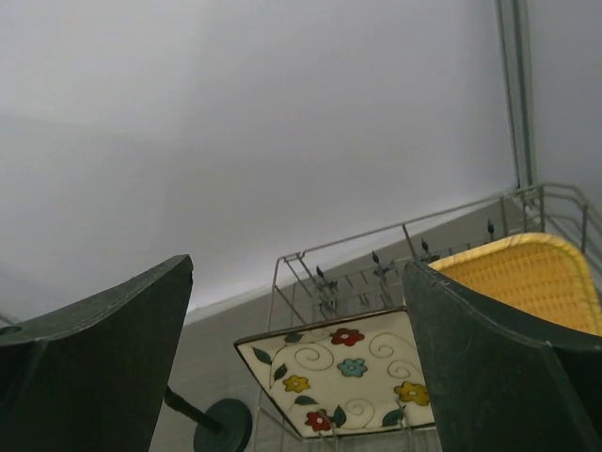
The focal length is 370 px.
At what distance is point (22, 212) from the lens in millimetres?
702

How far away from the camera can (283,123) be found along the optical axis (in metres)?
0.643

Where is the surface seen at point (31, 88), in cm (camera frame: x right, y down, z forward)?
(-42.7, -21.7, 57.4)

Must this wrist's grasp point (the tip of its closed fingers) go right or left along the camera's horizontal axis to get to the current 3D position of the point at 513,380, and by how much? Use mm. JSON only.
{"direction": "right", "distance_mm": 45}

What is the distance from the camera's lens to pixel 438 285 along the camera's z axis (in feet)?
0.368

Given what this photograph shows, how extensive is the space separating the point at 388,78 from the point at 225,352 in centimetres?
61.6

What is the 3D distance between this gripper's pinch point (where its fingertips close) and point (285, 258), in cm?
53.2

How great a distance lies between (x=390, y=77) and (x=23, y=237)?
2.537ft

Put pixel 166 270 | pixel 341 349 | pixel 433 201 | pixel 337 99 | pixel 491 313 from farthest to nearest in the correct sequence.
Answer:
pixel 433 201
pixel 337 99
pixel 341 349
pixel 166 270
pixel 491 313

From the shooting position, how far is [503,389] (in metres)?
0.076

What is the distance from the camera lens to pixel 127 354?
3.80 inches

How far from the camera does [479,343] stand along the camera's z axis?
0.283 feet

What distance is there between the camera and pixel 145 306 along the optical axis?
0.351 feet

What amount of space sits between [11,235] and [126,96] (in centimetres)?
40.2

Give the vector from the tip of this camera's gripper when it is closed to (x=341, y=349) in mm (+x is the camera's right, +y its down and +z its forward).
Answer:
(48, 124, 272)

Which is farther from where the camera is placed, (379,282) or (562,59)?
(379,282)

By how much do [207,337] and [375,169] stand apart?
51.9 cm

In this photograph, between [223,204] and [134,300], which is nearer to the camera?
[134,300]

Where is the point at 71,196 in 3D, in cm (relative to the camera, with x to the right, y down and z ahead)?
(-43.9, -5.5, 69.2)

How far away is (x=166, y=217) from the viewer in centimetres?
74.2

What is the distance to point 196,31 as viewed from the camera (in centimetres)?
54.6

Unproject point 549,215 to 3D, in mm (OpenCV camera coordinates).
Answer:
(451, -19, 665)

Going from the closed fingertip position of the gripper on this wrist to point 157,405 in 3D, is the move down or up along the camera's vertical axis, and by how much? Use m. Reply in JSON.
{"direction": "down", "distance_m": 0.040}

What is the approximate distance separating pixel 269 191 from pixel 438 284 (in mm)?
627

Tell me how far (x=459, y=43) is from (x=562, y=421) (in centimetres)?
65.0

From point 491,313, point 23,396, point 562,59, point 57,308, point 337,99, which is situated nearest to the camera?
point 23,396

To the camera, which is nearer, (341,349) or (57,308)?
(341,349)
